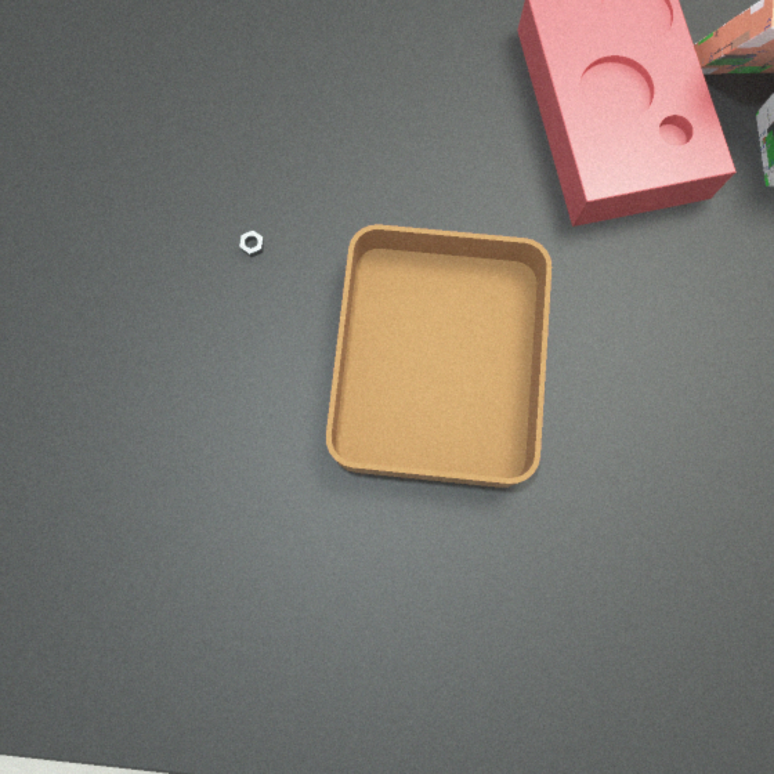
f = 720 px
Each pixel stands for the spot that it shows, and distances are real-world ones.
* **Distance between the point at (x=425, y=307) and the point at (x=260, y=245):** 105 mm
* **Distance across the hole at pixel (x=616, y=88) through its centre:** 44 mm
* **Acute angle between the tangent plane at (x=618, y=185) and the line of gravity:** 90°
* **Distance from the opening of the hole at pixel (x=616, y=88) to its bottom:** 6 mm
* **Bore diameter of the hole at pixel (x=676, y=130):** 20 mm
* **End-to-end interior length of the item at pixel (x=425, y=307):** 132 mm
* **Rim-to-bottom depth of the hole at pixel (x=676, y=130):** 10 mm
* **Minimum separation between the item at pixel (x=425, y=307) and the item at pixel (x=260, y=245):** 55 mm
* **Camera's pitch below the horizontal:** 78°
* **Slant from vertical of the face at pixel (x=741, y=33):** 0°
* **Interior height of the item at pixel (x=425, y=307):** 28 mm
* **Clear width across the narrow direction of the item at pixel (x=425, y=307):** 108 mm
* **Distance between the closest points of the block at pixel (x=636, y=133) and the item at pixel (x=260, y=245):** 185 mm
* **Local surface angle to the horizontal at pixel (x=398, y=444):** 0°
